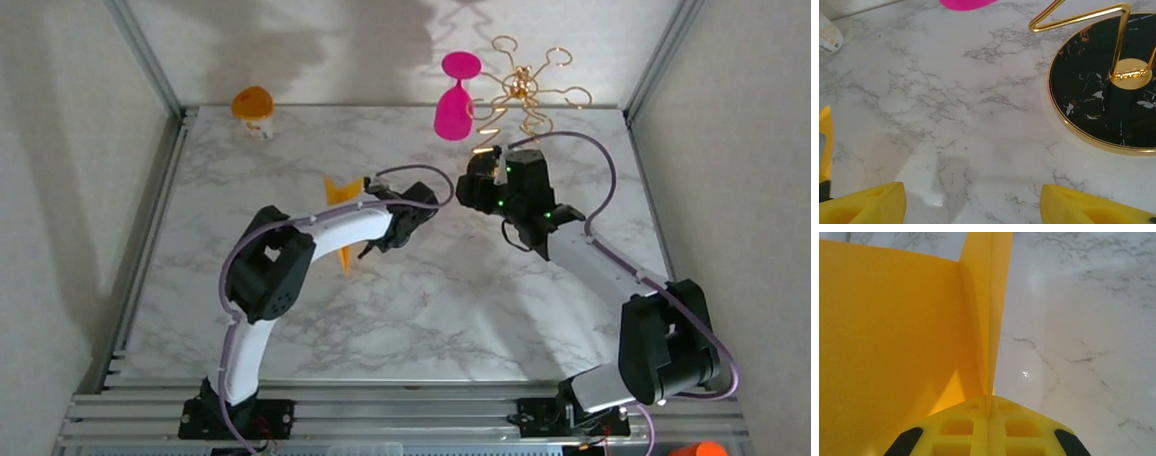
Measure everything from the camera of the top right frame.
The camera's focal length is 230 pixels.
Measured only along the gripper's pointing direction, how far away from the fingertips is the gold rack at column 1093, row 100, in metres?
0.140 m

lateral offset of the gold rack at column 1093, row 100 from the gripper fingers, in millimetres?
120 mm right

